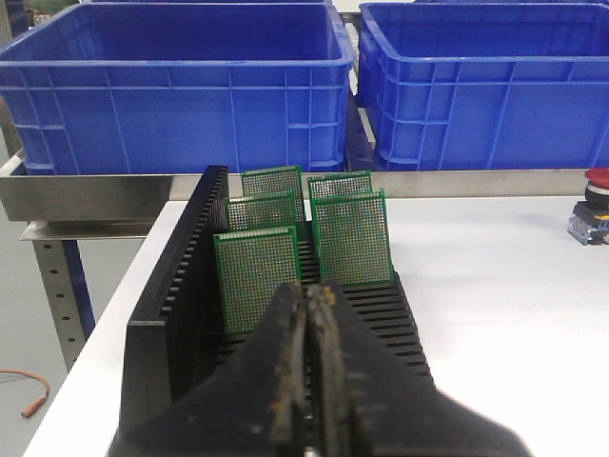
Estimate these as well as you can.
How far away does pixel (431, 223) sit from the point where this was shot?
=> 55.8 centimetres
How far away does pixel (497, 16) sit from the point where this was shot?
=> 79.3 centimetres
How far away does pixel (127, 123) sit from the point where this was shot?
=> 56.3 centimetres
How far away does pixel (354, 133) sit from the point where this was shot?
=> 70.2 centimetres
